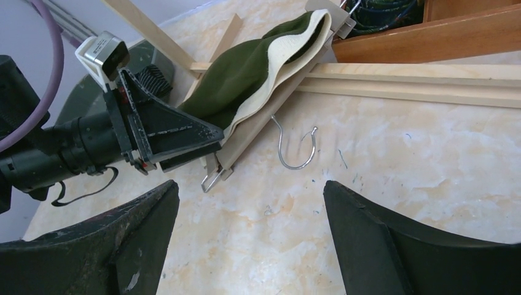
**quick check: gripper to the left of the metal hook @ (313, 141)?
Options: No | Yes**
Yes

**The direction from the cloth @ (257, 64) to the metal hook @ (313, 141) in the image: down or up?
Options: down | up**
down

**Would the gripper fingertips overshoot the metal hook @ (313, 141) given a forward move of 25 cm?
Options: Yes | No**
Yes

